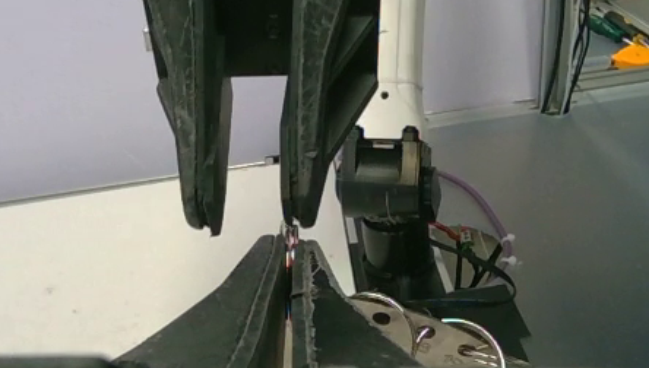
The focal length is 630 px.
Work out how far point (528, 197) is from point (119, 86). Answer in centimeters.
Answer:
52.8 cm.
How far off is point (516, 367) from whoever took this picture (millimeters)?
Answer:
497 mm.
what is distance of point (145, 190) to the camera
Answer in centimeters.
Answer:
81.0 cm.
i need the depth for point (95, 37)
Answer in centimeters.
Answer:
78.6 cm.
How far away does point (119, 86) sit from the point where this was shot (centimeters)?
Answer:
82.3 cm.
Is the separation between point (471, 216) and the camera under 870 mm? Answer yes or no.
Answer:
Yes.
